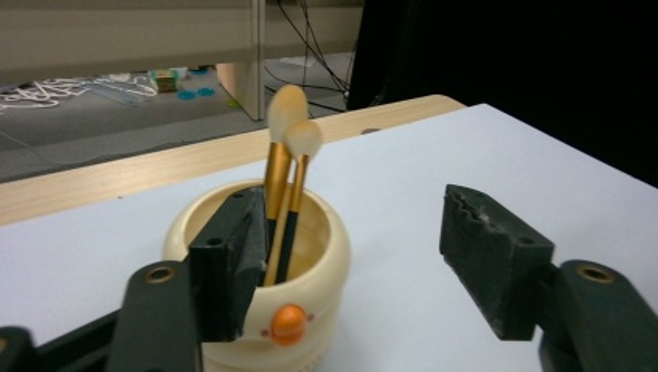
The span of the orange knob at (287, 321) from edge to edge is 1.6 cm.
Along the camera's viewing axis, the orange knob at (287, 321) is 15.2 cm out.
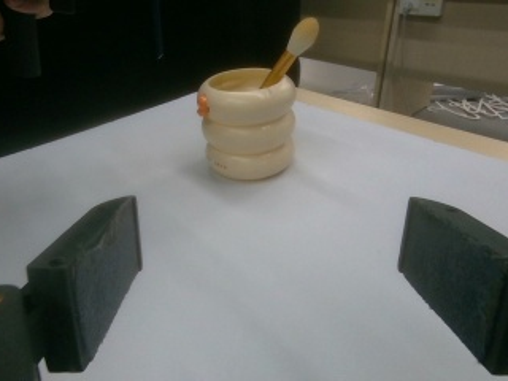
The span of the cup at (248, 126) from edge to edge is 9.6 cm.
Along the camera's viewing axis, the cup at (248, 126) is 33.8 cm out.
